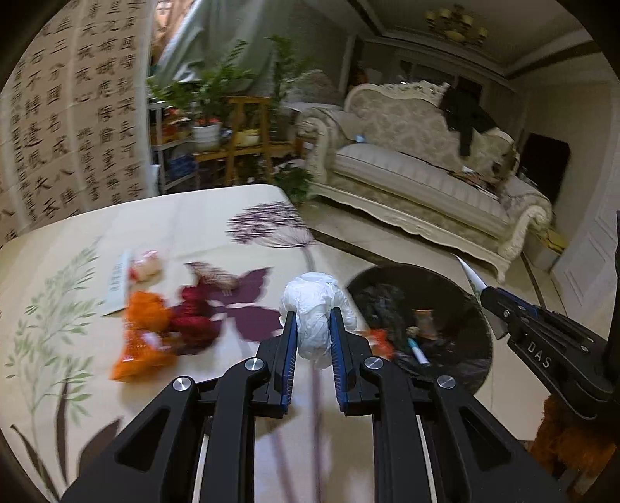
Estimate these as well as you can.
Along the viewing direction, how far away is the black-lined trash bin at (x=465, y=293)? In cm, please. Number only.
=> 37.7
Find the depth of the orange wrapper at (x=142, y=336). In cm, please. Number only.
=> 13.5
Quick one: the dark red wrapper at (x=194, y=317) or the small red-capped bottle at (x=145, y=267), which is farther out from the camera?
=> small red-capped bottle
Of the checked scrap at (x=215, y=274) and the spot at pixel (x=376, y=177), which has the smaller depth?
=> checked scrap at (x=215, y=274)
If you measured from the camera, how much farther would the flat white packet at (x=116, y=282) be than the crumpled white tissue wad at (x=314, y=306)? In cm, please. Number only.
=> 7.8
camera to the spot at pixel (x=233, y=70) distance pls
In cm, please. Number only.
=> 86.6
